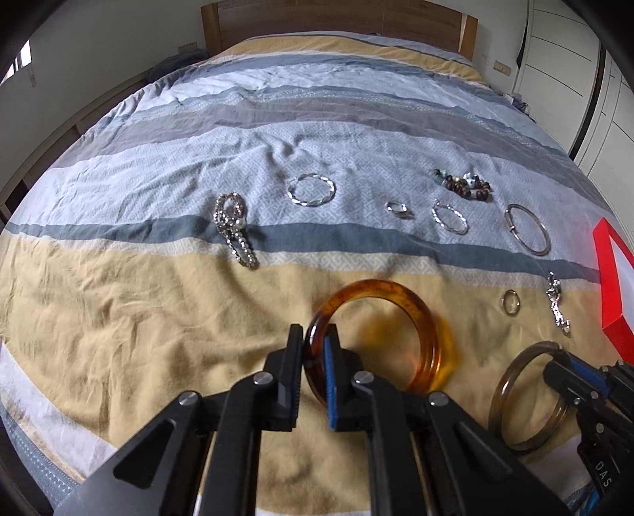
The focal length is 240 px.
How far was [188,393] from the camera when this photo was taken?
0.218ft

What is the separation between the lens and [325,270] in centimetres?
15.8

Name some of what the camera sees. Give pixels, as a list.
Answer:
- tilted amber bangle [380,337]

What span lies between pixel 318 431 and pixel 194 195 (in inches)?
8.42

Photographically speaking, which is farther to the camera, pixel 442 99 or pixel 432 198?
pixel 442 99

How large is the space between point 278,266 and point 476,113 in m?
0.605

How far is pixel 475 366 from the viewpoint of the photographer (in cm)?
11.9

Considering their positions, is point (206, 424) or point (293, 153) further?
point (293, 153)

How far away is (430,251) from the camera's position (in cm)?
16.7

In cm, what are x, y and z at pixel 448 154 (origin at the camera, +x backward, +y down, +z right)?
(-25.1, -14.3, 17.2)

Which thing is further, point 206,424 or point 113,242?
point 113,242

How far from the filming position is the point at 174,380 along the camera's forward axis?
0.113 metres

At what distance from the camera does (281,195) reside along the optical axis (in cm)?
19.9

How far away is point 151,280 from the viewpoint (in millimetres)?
156

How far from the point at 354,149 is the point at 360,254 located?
0.480 ft

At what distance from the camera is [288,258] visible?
16.4cm

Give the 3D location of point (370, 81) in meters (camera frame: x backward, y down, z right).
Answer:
(-0.480, -0.479, 0.146)

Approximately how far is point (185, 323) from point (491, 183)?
341 mm
